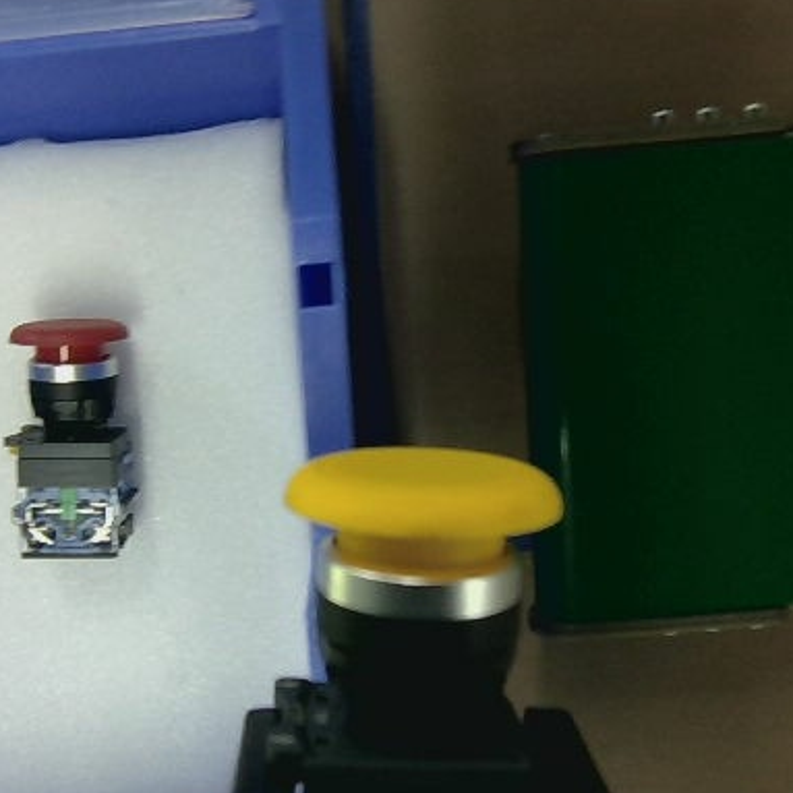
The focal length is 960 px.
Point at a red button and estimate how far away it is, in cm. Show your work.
Position in the image: (67, 342)
Edges: (13, 341), (108, 341)
Span in pixels = 108 - 13 = 95 px
True span ≈ 3.0 cm
Distance from the camera = focal length × true span / span in pixels = 960 × 3.0 / 95 = 30.3 cm
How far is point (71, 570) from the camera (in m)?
0.353
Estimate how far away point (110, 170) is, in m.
0.332
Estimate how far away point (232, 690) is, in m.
0.360
